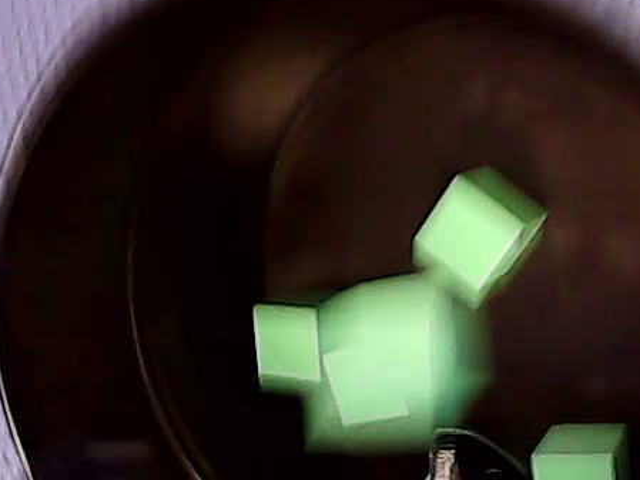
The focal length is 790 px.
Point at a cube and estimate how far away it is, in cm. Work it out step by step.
Position in the image: (481, 230)
Endpoints: (446, 280), (512, 186)
Size in pixels = sqrt((512 - 446)^2 + (280 - 186)^2) = 115 px
Physical size ≈ 3.0 cm
Distance = focal length * physical size / size in pixels = 790 * 3.0 / 115 = 20.6 cm
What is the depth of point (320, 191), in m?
0.222
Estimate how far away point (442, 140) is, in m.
0.204
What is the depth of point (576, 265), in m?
0.193
